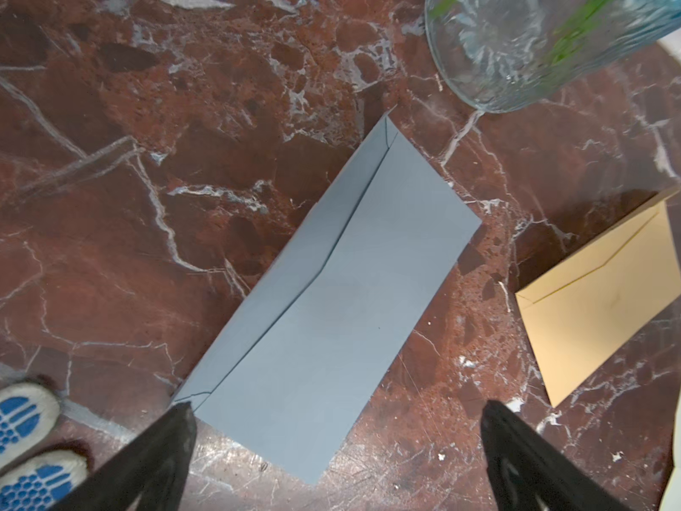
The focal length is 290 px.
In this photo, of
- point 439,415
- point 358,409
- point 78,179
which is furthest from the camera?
point 439,415

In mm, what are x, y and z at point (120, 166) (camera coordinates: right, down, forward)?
(-121, -46, 156)

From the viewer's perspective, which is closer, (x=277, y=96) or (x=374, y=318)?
(x=277, y=96)

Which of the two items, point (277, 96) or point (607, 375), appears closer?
point (277, 96)

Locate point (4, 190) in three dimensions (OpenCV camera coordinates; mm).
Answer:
(-168, -30, 141)

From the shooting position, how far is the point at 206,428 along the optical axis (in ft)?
0.57

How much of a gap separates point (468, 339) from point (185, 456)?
208 mm

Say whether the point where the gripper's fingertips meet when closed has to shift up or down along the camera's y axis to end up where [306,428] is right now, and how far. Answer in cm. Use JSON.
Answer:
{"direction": "down", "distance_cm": 5.8}

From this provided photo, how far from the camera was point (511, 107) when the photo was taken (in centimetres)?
22.1

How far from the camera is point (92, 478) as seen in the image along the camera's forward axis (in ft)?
0.22

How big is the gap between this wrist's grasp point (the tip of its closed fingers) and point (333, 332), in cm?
10.0

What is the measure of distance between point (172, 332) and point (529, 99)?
28.2cm

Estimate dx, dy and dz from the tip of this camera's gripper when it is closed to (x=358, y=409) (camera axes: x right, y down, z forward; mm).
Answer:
(13, 52, 108)

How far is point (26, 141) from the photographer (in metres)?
0.14

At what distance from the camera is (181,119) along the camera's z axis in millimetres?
164

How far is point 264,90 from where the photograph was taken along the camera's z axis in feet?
0.58

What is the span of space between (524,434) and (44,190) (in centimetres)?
22.6

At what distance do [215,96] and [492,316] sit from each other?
0.829ft

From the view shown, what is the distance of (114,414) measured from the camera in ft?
0.52

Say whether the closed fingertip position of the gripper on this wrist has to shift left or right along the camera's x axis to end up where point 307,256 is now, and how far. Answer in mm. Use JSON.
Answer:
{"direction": "left", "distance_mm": 21}

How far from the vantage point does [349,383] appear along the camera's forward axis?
0.657 ft

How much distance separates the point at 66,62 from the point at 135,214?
3.11 inches

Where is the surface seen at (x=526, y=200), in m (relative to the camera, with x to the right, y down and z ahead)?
(0.160, -0.044, 0.248)

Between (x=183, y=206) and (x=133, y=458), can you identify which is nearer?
(x=133, y=458)

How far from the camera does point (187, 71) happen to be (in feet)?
0.54

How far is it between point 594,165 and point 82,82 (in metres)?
0.40

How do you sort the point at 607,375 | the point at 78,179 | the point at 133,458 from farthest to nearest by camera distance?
1. the point at 607,375
2. the point at 78,179
3. the point at 133,458
